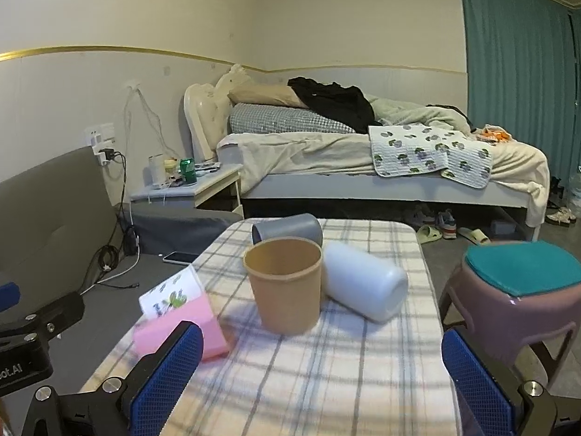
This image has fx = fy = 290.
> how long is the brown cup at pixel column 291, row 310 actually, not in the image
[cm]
11.4 cm
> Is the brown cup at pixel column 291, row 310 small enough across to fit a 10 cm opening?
yes
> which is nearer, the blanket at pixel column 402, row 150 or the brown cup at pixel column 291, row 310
the brown cup
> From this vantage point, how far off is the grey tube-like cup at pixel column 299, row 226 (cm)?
45.0 cm
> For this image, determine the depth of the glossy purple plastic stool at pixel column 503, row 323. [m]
0.426 m
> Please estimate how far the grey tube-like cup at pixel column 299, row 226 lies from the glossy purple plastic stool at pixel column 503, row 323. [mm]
398 mm
